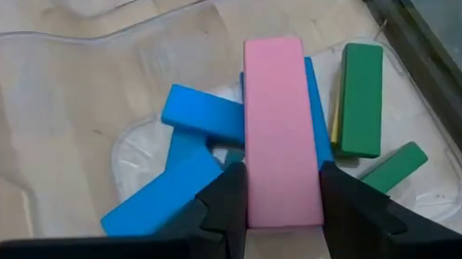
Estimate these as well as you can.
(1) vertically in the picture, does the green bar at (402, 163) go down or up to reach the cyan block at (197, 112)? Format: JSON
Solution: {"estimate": "up"}
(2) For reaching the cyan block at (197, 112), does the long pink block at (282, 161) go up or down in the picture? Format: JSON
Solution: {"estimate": "up"}
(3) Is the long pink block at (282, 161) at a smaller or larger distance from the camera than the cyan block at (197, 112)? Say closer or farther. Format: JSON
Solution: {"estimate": "closer"}
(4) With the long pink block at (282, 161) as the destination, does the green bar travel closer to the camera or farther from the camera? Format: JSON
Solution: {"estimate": "closer"}
